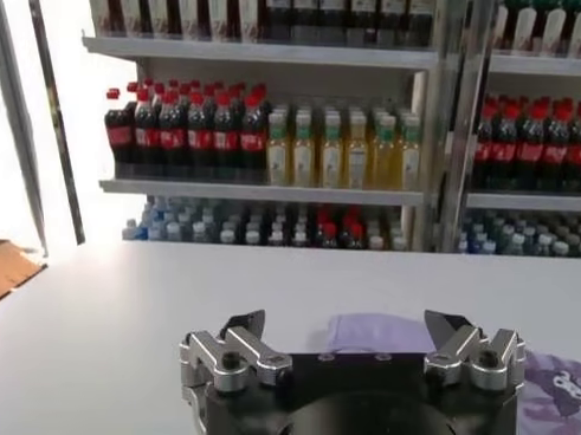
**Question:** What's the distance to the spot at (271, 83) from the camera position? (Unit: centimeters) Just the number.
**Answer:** 133.9

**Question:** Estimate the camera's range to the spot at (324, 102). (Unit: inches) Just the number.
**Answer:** 49.4

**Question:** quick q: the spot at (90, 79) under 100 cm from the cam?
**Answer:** No.

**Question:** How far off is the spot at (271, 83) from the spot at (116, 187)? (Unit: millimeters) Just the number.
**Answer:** 600

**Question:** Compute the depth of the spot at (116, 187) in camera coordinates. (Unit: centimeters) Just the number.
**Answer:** 111.6

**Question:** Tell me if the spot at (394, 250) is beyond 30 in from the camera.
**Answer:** Yes.

